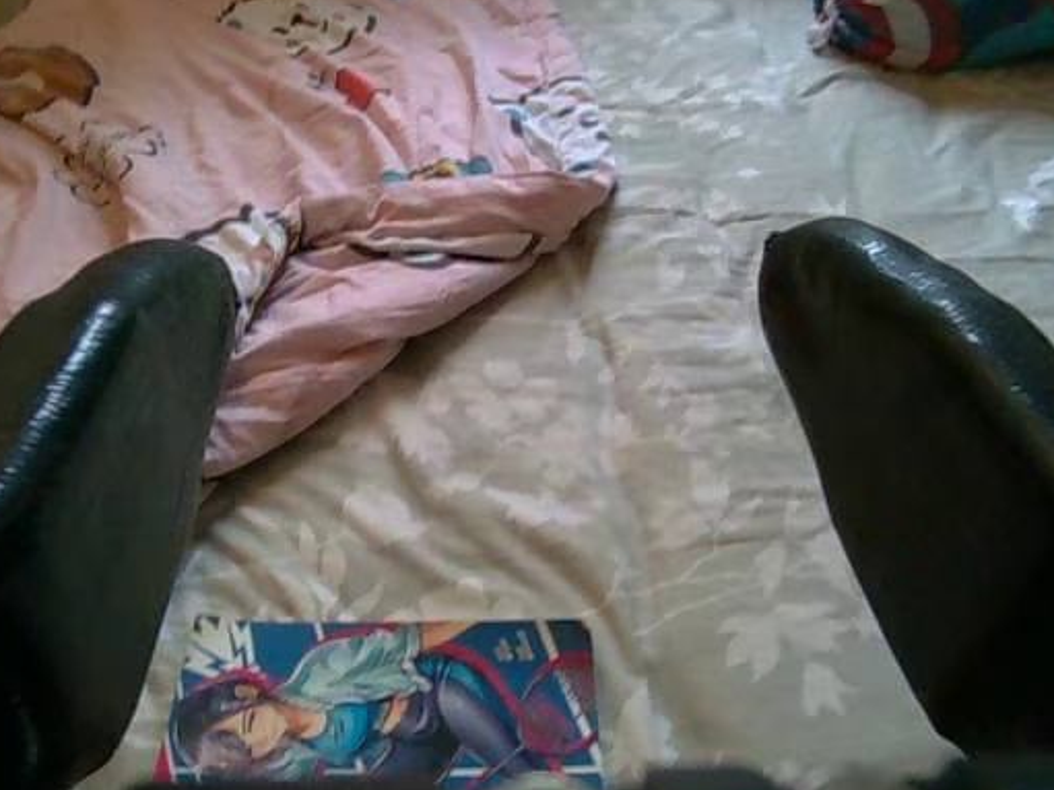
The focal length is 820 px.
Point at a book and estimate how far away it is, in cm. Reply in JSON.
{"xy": [388, 700], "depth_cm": 29.3}
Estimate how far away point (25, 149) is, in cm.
53.6
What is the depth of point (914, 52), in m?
0.679
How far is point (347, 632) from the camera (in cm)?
31.0
